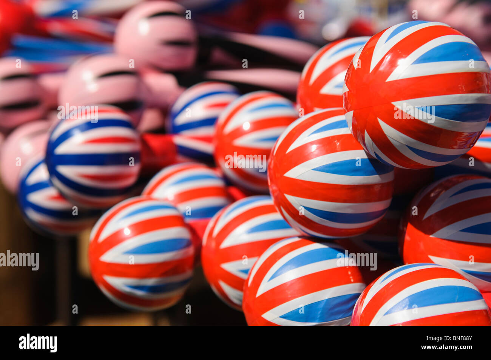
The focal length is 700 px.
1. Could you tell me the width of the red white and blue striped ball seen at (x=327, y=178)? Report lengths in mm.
The red white and blue striped ball seen at (x=327, y=178) is roughly 101 mm across.
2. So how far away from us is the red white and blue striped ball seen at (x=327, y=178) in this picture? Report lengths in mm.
Relative to the camera, the red white and blue striped ball seen at (x=327, y=178) sits at a depth of 540 mm.
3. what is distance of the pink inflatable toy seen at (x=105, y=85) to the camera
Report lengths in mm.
Seen from the camera, the pink inflatable toy seen at (x=105, y=85) lies at a depth of 784 mm.
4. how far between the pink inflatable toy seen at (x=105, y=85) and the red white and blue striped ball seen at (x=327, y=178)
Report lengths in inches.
The real-world distance between the pink inflatable toy seen at (x=105, y=85) and the red white and blue striped ball seen at (x=327, y=178) is approximately 13.6 in.
